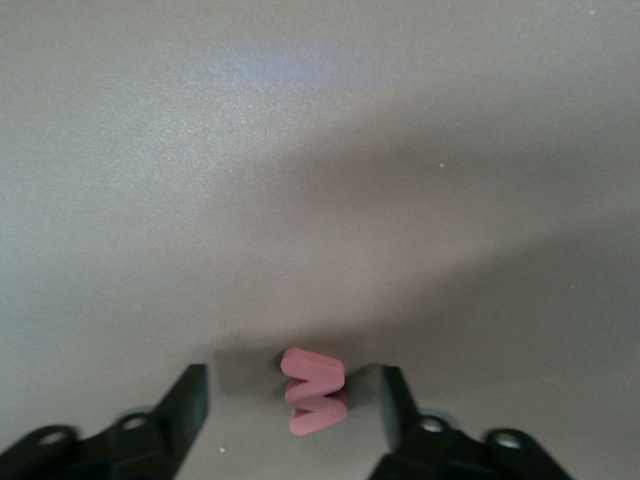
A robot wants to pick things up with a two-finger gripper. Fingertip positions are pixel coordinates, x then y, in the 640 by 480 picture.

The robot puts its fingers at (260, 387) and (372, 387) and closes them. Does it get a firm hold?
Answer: Yes

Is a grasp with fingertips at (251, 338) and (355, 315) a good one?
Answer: No

